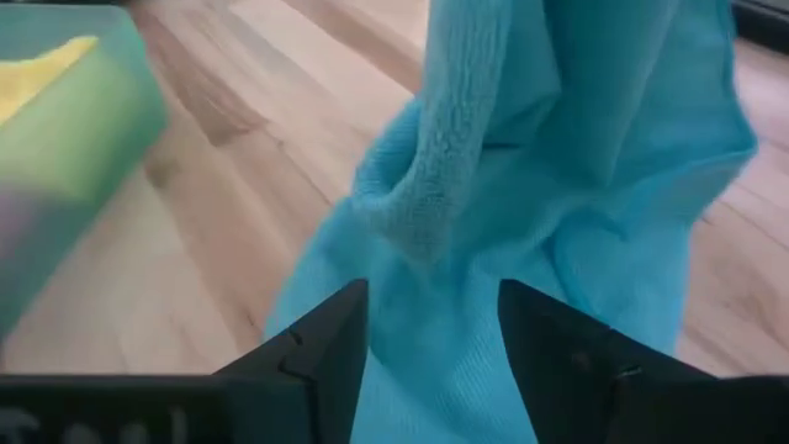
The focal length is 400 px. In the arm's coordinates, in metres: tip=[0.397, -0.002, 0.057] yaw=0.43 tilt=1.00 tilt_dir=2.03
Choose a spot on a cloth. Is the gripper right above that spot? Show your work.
Cloth: at (562, 215)
Going straight down, the gripper lands at: (429, 368)
Gap right in the picture ~ 0.066 m
Gap up in the picture ~ 0.064 m
Picture right, in the arm's axes = (cos(yaw), sin(yaw)) = (cos(0.43), sin(0.43)) = (0.909, 0.417)
Picture up, in the arm's axes = (-sin(yaw), cos(yaw)) = (-0.417, 0.909)
Move = gap right * picture right + gap up * picture up = 0.066 * (0.909, 0.417) + 0.064 * (-0.417, 0.909) = (0.033, 0.086) m
New position = tip + move = (0.397, -0.002) + (0.033, 0.086) = (0.430, 0.084) m
Distance to move = sqrt(0.033**2 + 0.086**2) = 0.092 m
Lined up (within 0.02 m)? 0.092 >= 0.02, so no
